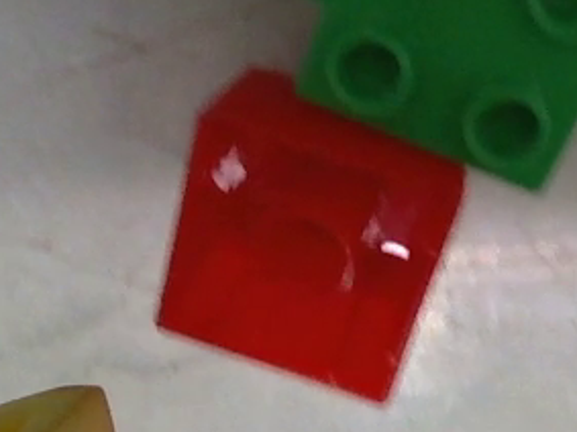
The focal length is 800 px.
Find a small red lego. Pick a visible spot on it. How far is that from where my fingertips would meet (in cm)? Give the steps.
Where the fingertips would meet: at (380, 426), depth ~ 9.3 cm
Small red lego: at (315, 233), depth ~ 9.6 cm
Forward = object depth - fingertip depth = 9.6 - 9.3 = 0.3 cm
Right of the fingertips ~ -0.8 cm
Down from the fingertips ~ -2.2 cm
Distance = sqrt(forward**2 + right**2 + down**2) = sqrt(0.3**2 + (-0.8)**2 + (-2.2)**2) = 2.4 cm
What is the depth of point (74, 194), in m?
0.12
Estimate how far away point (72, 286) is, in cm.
13.1
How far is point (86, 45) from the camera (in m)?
0.12
